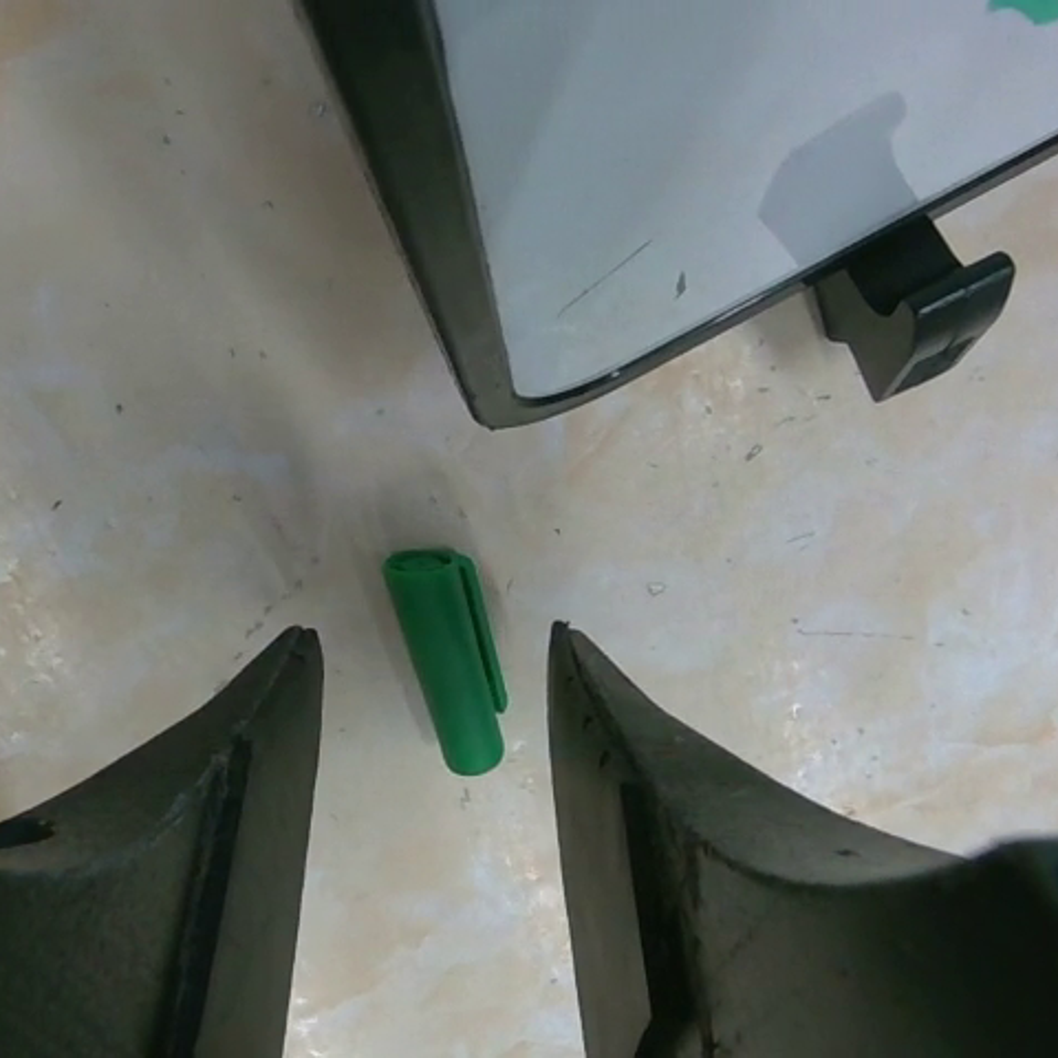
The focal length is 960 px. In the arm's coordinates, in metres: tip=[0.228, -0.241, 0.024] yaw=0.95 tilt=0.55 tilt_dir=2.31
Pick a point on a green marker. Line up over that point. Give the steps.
Green marker: pixel (433, 578)
Spot straight below the gripper: (427, 635)
Gap right in the picture ~ 0.002 m
Gap up in the picture ~ 0.010 m
Picture right, in the arm's axes = (cos(yaw), sin(yaw)) = (cos(0.95), sin(0.95)) = (0.582, 0.813)
Picture up, in the arm's axes = (-sin(yaw), cos(yaw)) = (-0.813, 0.582)
Move = gap right * picture right + gap up * picture up = 0.002 * (0.582, 0.813) + 0.010 * (-0.813, 0.582) = (-0.007, 0.007) m
New position = tip + move = (0.228, -0.241) + (-0.007, 0.007) = (0.221, -0.234) m
Distance to move = sqrt((-0.007)**2 + 0.007**2) = 0.010 m
Lined up already (within 0.02 m)? 0.010 < 0.02, so yes
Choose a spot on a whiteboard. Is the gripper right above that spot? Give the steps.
Whiteboard: pixel (706, 137)
Spot straight below the gripper: (427, 635)
Gap right in the picture ~ 0.013 m
Gap up in the picture ~ 0.071 m
Picture right, in the arm's axes = (cos(yaw), sin(yaw)) = (cos(0.95), sin(0.95)) = (0.582, 0.813)
Picture up, in the arm's axes = (-sin(yaw), cos(yaw)) = (-0.813, 0.582)
Move = gap right * picture right + gap up * picture up = 0.013 * (0.582, 0.813) + 0.071 * (-0.813, 0.582) = (-0.050, 0.052) m
New position = tip + move = (0.228, -0.241) + (-0.050, 0.052) = (0.178, -0.189) m
Distance to move = sqrt((-0.050)**2 + 0.052**2) = 0.072 m
Lined up (within 0.02 m)? 0.072 >= 0.02, so no
